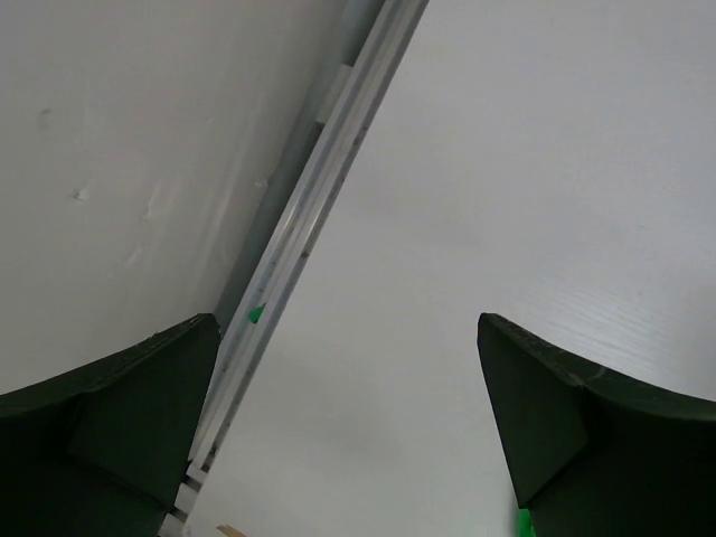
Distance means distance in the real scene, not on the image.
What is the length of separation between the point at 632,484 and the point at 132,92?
0.310m

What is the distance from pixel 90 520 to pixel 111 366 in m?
0.031

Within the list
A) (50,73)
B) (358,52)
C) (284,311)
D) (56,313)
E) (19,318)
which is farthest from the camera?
(358,52)

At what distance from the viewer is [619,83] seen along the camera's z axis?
14.76 inches

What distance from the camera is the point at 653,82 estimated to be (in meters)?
0.370

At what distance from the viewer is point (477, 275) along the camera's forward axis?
0.369 meters

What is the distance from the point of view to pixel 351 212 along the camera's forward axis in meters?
0.400

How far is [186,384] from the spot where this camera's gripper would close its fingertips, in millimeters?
53

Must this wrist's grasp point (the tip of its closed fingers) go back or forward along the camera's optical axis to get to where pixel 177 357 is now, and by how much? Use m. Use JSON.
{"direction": "back", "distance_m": 0.029}

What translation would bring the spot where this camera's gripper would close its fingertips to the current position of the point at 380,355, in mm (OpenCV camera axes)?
(23, 52, 222)

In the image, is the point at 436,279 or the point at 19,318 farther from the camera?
the point at 436,279

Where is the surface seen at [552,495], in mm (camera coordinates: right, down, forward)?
(41, 47, 93)

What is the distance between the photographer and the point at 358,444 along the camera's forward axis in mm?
362

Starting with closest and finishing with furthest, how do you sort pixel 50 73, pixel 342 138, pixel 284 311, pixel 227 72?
pixel 50 73 → pixel 227 72 → pixel 284 311 → pixel 342 138

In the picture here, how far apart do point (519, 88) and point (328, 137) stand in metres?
0.188

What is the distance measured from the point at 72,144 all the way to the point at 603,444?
28.6 cm

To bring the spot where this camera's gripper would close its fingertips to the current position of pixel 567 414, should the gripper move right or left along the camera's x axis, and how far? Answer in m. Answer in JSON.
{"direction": "right", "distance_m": 0.046}

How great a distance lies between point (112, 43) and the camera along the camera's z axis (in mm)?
245

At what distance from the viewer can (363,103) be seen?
1.408ft

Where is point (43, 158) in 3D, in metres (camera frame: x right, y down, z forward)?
(-0.171, -0.063, 0.233)

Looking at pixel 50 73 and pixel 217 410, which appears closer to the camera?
pixel 50 73

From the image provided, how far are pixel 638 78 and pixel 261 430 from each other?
0.445m

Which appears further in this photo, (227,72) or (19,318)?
(227,72)

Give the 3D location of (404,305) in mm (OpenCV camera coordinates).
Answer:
(37, 27, 376)

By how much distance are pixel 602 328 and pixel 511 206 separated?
0.122m

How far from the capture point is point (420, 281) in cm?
37.7

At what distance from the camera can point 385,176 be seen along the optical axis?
0.400m
